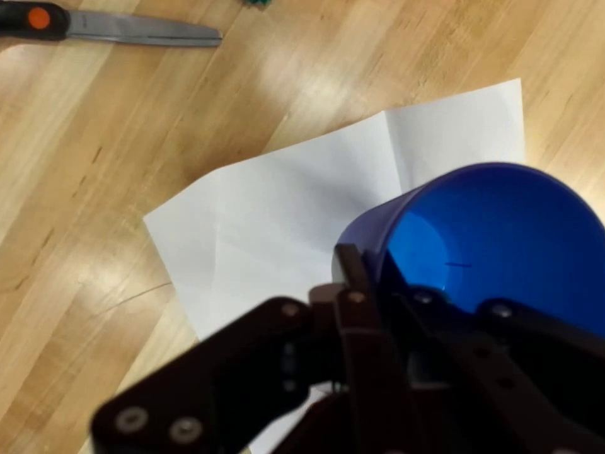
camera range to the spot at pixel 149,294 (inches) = 12
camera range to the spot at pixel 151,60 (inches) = 11
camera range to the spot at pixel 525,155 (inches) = 12
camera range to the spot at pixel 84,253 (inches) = 11
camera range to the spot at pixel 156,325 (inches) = 12
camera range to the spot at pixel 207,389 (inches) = 4
